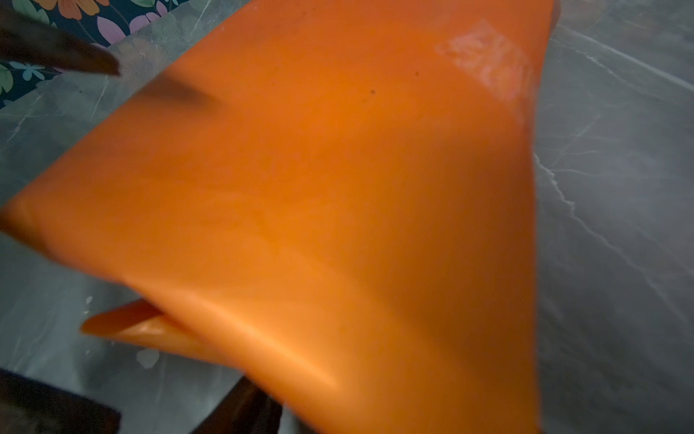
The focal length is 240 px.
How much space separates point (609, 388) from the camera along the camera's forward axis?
0.277 feet

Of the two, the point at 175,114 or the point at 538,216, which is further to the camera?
the point at 538,216

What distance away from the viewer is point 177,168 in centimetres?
6.5

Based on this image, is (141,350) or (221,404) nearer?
(221,404)

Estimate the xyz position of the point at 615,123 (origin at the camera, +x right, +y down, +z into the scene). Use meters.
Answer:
(0.146, -0.047, 0.139)

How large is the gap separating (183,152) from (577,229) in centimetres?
16.0

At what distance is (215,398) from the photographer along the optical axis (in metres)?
0.10

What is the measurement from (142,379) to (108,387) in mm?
17

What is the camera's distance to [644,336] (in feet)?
0.29

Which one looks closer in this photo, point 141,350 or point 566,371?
point 566,371

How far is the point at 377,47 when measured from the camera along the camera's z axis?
8.4 centimetres

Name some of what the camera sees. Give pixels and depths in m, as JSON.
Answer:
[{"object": "paper", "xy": [337, 188], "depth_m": 0.056}]

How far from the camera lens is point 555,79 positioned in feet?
0.54

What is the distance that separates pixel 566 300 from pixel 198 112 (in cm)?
15.3

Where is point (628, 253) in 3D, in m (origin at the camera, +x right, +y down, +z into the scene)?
(0.115, 0.018, 0.104)

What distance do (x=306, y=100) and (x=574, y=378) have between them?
0.13 meters

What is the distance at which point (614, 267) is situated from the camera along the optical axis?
0.338 ft

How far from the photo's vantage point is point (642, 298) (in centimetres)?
9.6
